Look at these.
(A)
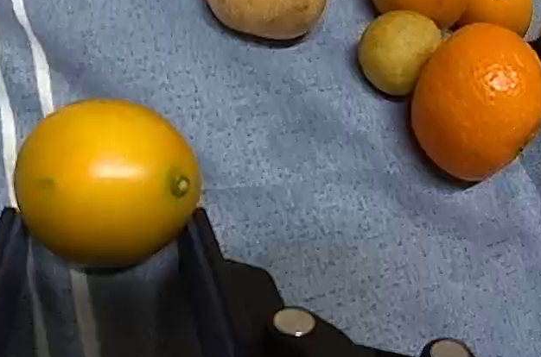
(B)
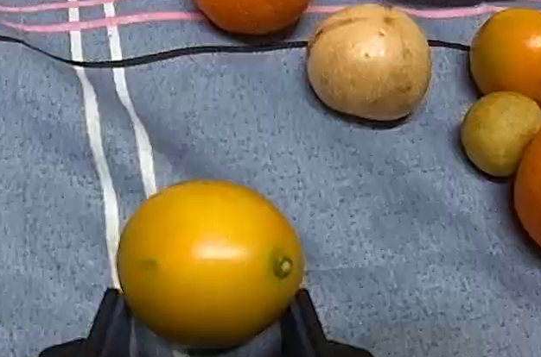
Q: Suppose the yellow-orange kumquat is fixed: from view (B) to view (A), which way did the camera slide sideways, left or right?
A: Right.
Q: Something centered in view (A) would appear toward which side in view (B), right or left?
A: Right.
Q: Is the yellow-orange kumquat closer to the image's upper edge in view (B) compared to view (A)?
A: No.
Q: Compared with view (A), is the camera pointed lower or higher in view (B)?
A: Higher.
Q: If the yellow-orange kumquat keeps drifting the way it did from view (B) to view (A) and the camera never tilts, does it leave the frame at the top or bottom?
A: Top.
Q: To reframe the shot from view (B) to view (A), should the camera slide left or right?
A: Right.
